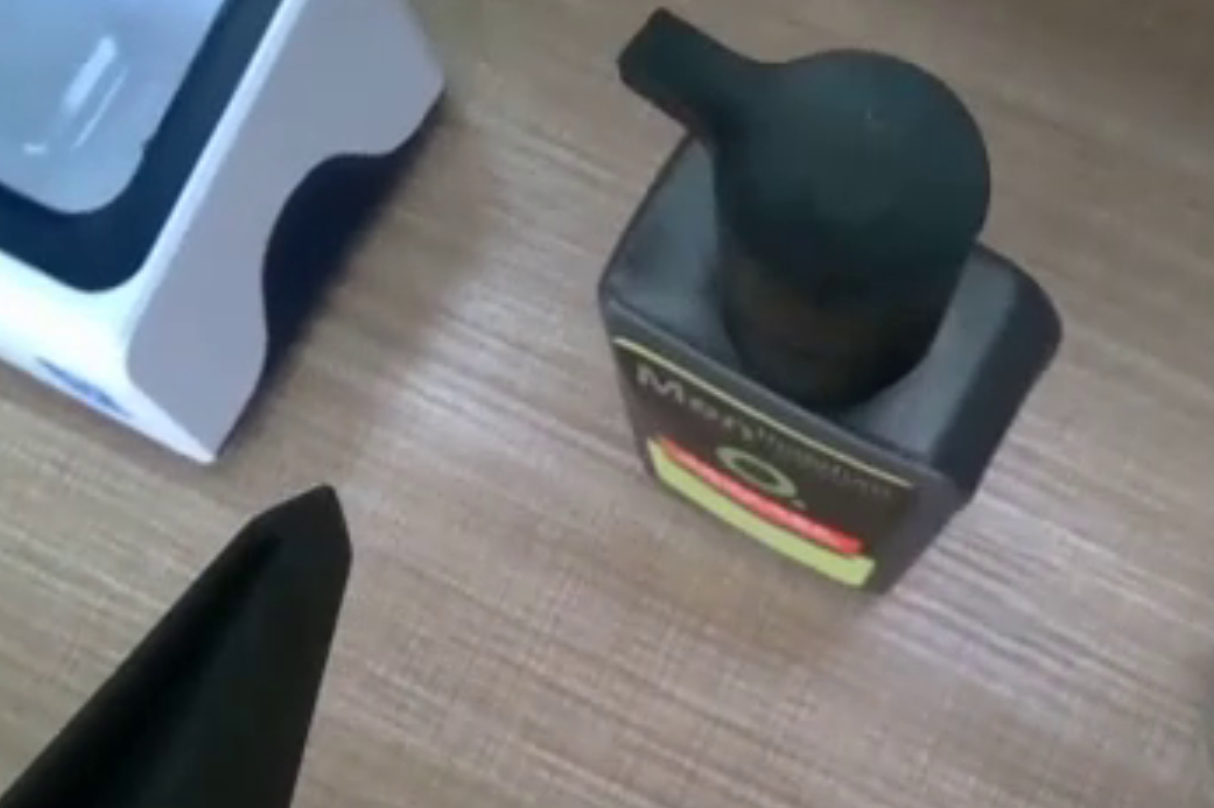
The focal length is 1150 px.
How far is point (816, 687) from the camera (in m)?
0.251
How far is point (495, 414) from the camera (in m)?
0.264
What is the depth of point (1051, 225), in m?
0.265
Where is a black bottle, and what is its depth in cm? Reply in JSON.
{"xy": [830, 337], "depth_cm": 13.9}
